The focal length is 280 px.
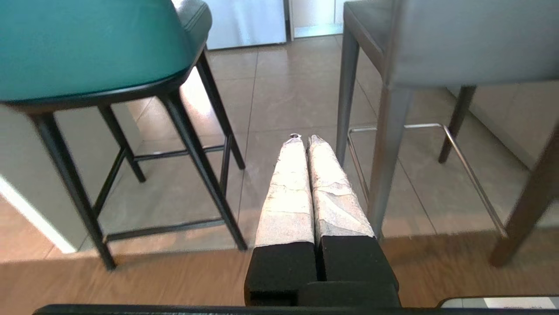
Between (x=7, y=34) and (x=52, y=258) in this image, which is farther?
(x=52, y=258)

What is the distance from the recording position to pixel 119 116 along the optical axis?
3.924 ft

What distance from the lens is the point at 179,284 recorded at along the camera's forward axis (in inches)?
31.59

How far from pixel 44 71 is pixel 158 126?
1030mm

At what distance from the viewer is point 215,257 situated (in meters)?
0.858

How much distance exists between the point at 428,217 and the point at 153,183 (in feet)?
3.316

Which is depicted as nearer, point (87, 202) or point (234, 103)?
point (87, 202)

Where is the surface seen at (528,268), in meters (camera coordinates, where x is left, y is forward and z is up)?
(-0.662, 0.749, -0.288)

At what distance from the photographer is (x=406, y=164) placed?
3.562ft

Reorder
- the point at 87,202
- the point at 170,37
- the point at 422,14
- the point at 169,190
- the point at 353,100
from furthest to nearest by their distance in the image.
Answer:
the point at 353,100
the point at 169,190
the point at 87,202
the point at 170,37
the point at 422,14

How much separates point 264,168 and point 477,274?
76.5 cm

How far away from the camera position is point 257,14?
2081 mm

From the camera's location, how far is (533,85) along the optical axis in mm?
891

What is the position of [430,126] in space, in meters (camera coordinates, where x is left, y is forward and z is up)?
(-0.635, 1.194, 0.146)

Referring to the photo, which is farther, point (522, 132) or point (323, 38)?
point (323, 38)

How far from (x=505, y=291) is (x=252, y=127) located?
1102 millimetres

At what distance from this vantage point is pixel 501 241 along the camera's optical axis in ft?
2.344

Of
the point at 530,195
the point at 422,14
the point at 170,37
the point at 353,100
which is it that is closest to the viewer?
the point at 422,14

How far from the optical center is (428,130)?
1228 millimetres

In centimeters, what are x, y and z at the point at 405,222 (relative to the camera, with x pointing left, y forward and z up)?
(-39.4, 89.4, -19.6)

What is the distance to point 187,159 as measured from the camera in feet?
4.018

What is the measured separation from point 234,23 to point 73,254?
1838 millimetres

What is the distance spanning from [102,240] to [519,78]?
3.273 feet
